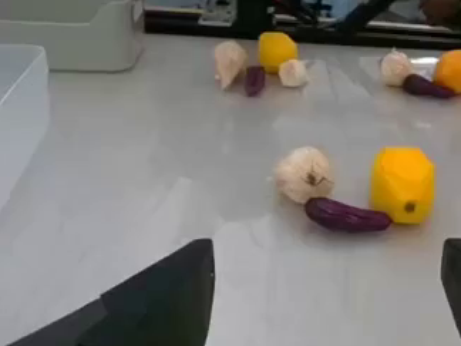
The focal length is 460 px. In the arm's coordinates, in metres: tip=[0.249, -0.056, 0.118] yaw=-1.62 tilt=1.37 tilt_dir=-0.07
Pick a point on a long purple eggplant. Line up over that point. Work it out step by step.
Long purple eggplant: pixel (337, 217)
Where the gripper would land: below the image
Error right in the image ≈ 0.033 m
Error up in the image ≈ 0.176 m
Image right, in the arm's axes = (cos(yaw), sin(yaw)) = (cos(-1.62), sin(-1.62)) = (-0.049, -0.999)
Image up, in the arm's axes = (-sin(yaw), cos(yaw)) = (0.999, -0.049)
Move = error right × image right + error up × image up = 0.033 × (-0.049, -0.999) + 0.176 × (0.999, -0.049) = (0.174, -0.042) m
New position = tip + move = (0.249, -0.056) + (0.174, -0.042) = (0.423, -0.098) m
Distance to move = √(0.174² + (-0.042)²) = 0.179 m
Lined up before the move (within 0.02 m)? 0.179 ≥ 0.02, so no
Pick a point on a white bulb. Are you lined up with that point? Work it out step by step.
White bulb: pixel (303, 175)
Where the gripper would land: below the image
Error right in the image ≈ 0.009 m
Error up in the image ≈ 0.207 m
Image right, in the arm's axes = (cos(yaw), sin(yaw)) = (cos(-1.62), sin(-1.62)) = (-0.049, -0.999)
Image up, in the arm's axes = (-sin(yaw), cos(yaw)) = (0.999, -0.049)
Move = error right × image right + error up × image up = 0.009 × (-0.049, -0.999) + 0.207 × (0.999, -0.049) = (0.206, -0.019) m
New position = tip + move = (0.249, -0.056) + (0.206, -0.019) = (0.455, -0.075) m
Distance to move = √(0.206² + (-0.019)²) = 0.207 m
Lined up (within 0.02 m)? 0.207 ≥ 0.02, so no
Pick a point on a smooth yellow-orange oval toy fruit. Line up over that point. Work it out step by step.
Smooth yellow-orange oval toy fruit: pixel (401, 197)
Where the gripper would land: below the image
Error right in the image ≈ 0.077 m
Error up in the image ≈ 0.185 m
Image right, in the arm's axes = (cos(yaw), sin(yaw)) = (cos(-1.62), sin(-1.62)) = (-0.049, -0.999)
Image up, in the arm's axes = (-sin(yaw), cos(yaw)) = (0.999, -0.049)
Move = error right × image right + error up × image up = 0.077 × (-0.049, -0.999) + 0.185 × (0.999, -0.049) = (0.181, -0.086) m
New position = tip + move = (0.249, -0.056) + (0.181, -0.086) = (0.430, -0.142) m
Distance to move = √(0.181² + (-0.086)²) = 0.200 m
Lined up before the move (within 0.02 m)? 0.200 ≥ 0.02, so no
